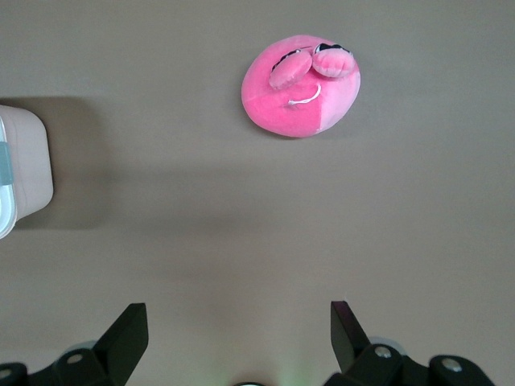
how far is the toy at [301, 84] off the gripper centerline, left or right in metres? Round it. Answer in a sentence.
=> The left/right displacement of the toy at [301, 84] relative to the tool tip is 0.07 metres to the right.
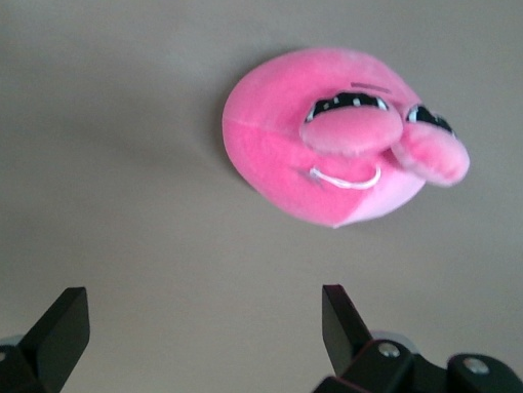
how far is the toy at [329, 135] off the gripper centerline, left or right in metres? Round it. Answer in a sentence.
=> The left/right displacement of the toy at [329, 135] relative to the tool tip is 0.07 metres to the right.
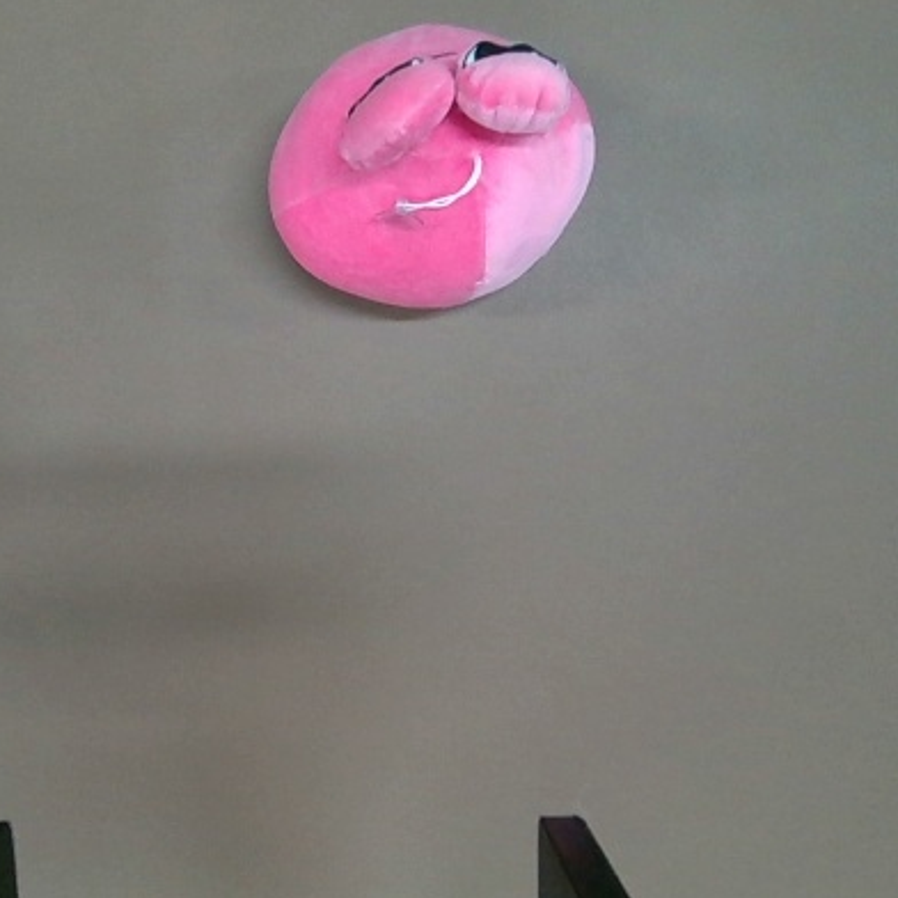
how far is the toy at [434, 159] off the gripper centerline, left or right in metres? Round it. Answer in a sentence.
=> The left/right displacement of the toy at [434, 159] relative to the tool tip is 0.06 metres to the right.
